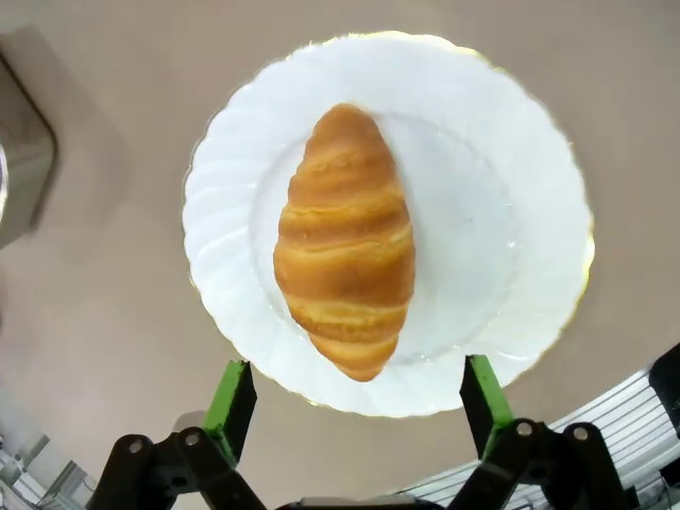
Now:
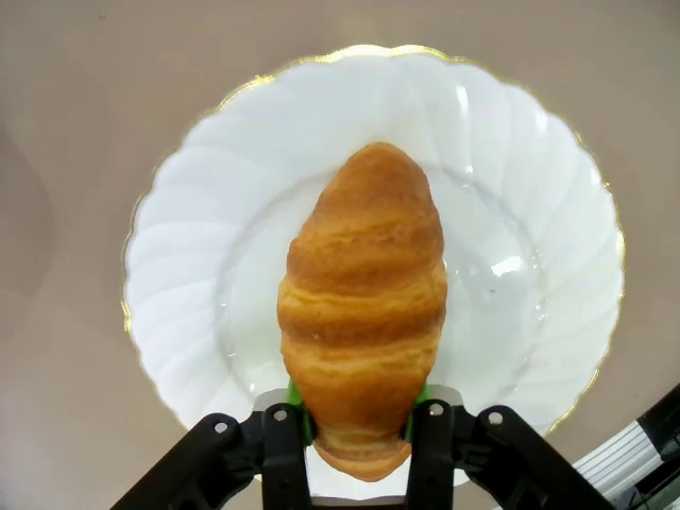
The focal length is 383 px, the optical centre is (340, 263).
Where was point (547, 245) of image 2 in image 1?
[513, 180]
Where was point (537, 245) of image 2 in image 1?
[503, 180]
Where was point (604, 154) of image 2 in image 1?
[566, 106]
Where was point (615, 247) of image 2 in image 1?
[576, 182]
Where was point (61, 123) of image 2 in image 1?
[135, 92]
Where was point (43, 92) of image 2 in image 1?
[119, 69]
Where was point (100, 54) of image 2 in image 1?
[165, 41]
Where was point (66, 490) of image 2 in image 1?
[113, 416]
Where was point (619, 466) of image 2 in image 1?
[641, 446]
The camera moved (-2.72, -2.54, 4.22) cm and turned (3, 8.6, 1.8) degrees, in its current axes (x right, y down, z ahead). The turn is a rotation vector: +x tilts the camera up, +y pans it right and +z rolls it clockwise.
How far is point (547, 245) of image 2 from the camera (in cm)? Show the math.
Match in image 1: (513, 180)
Lens distortion: too large to triangulate
Depth ~ 13.6 cm
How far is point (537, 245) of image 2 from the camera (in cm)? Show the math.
Match in image 1: (503, 180)
Lens distortion: too large to triangulate
Depth ~ 13.7 cm
